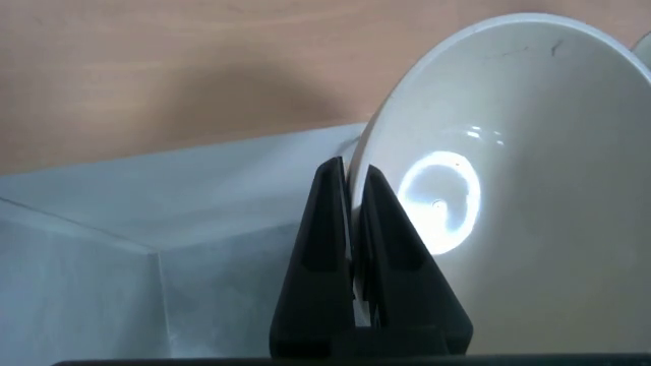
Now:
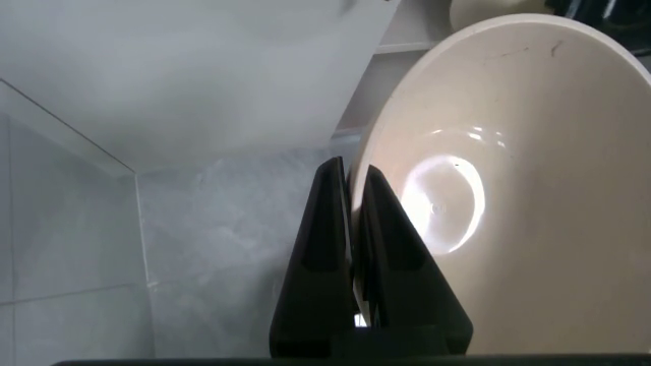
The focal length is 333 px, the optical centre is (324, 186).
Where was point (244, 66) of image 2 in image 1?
[233, 201]
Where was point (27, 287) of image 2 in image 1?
out of view
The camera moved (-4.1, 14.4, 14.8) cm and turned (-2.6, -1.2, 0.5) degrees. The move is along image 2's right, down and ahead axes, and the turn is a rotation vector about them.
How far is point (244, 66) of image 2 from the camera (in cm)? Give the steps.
Same point in image 1: (233, 201)
Lens distortion: small
Corrected for the turn = (233, 201) rotated by (2.6, 1.2, -0.5) degrees = (241, 187)
Parallax in y = 187 − 66 = 121 px
Pixels from centre = 187 − 186 = 1 px
Depth = (focal length × move down − pixels from centre × move ahead) ÷ parallax = (333 × 14.4 − 1 × 14.8) ÷ 121 = (4795.2 − 14.8) ÷ 121 = 4780.4 ÷ 121 = 39.5 cm
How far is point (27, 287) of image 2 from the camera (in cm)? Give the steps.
Same point in image 1: out of view, so can't triangulate
Estimated depth ≈ 35.7 cm
